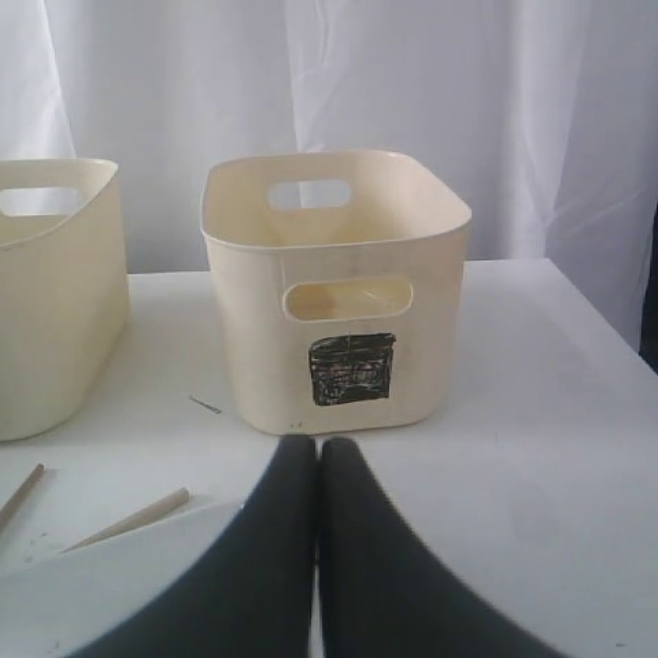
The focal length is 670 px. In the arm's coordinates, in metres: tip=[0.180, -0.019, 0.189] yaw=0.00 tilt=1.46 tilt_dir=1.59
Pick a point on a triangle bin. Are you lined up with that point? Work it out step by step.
Triangle bin: at (4, 315)
Spot straight below the gripper: below the picture
Gap right in the picture: about -0.199 m
Gap up in the picture: about 0.278 m
Picture right, in the arm's axes = (cos(yaw), sin(yaw)) = (cos(0.00), sin(0.00)) = (1.000, 0.000)
Picture up, in the arm's axes = (-sin(yaw), cos(yaw)) = (0.000, 1.000)
Move = gap right * picture right + gap up * picture up = -0.199 * (1.000, 0.000) + 0.278 * (0.000, 1.000) = (-0.199, 0.278) m
Target = tip + move = (0.180, -0.019) + (-0.199, 0.278) = (-0.019, 0.259) m
Length of the move = sqrt((-0.199)^2 + 0.278^2) = 0.342 m
Lined up (within 0.02 m)? 0.342 >= 0.02, so no
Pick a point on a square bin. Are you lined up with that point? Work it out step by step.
Square bin: at (340, 274)
Spot straight below the gripper: below the picture
Gap right in the picture: about 0.009 m
Gap up in the picture: about 0.253 m
Picture right, in the arm's axes = (cos(yaw), sin(yaw)) = (cos(0.00), sin(0.00)) = (1.000, 0.000)
Picture up, in the arm's axes = (-sin(yaw), cos(yaw)) = (0.000, 1.000)
Move = gap right * picture right + gap up * picture up = 0.009 * (1.000, 0.000) + 0.253 * (0.000, 1.000) = (0.009, 0.253) m
Target = tip + move = (0.180, -0.019) + (0.009, 0.253) = (0.189, 0.234) m
Length of the move = sqrt(0.009^2 + 0.253^2) = 0.253 m
Lined up (within 0.02 m)? 0.253 >= 0.02, so no
